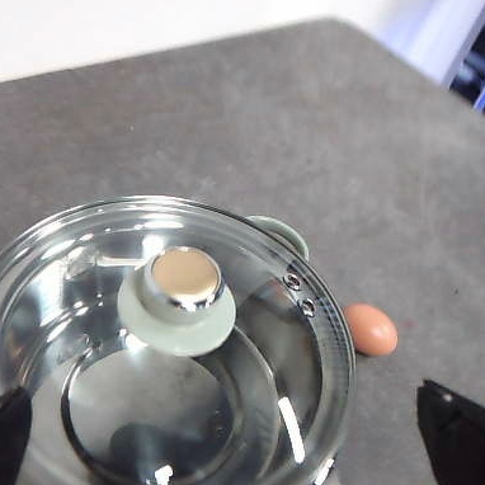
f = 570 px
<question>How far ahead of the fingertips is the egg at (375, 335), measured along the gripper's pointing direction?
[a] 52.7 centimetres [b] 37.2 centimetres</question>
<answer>[b]</answer>
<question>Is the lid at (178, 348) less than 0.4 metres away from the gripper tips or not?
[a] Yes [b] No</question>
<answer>[a]</answer>
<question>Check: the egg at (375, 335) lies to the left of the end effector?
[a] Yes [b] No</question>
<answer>[b]</answer>
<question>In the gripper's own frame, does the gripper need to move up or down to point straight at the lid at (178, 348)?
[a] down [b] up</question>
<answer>[a]</answer>
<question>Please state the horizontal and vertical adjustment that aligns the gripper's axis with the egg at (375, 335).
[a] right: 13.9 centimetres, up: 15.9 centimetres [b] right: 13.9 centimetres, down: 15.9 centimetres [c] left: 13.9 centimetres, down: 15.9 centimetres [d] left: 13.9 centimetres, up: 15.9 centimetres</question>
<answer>[b]</answer>
